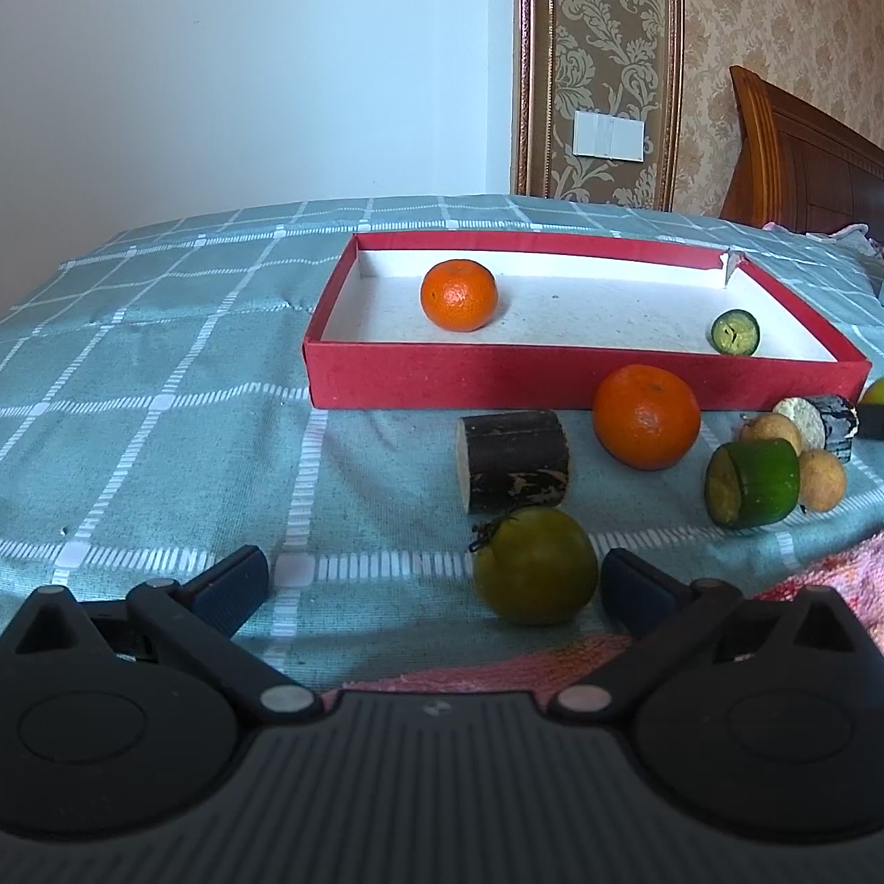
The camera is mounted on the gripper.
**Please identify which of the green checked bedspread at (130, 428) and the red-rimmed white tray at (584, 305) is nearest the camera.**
green checked bedspread

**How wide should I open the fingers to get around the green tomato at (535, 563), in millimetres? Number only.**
34

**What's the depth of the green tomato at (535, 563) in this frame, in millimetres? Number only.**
125

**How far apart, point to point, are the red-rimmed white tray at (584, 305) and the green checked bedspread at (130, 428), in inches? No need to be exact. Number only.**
11

